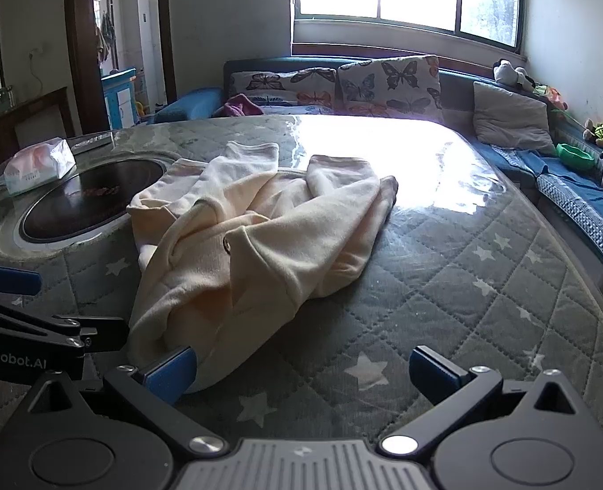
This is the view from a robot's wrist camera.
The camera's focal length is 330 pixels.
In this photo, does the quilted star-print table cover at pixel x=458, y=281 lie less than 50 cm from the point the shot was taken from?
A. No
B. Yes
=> B
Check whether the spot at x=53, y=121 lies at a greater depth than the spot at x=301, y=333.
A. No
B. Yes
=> B
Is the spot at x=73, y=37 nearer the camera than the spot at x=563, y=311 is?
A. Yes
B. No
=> B
